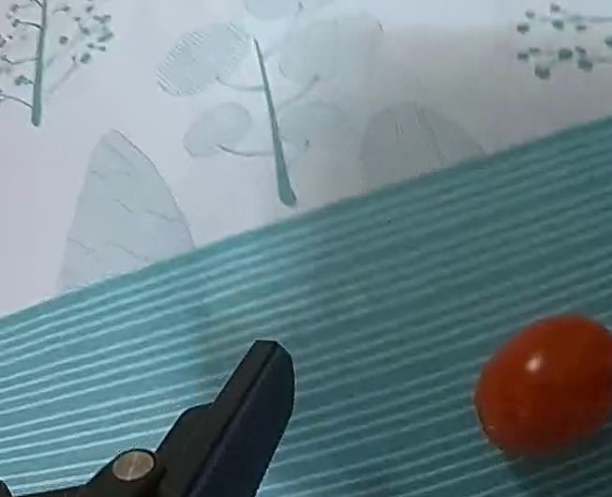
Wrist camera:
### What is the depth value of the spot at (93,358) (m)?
about 0.173 metres

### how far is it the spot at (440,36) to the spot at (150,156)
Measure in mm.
about 104 millimetres

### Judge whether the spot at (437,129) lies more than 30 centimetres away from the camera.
no

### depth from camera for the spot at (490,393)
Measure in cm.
about 11.6 centimetres

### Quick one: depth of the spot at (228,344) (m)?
about 0.161 metres

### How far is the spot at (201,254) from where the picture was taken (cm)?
about 17.2 centimetres

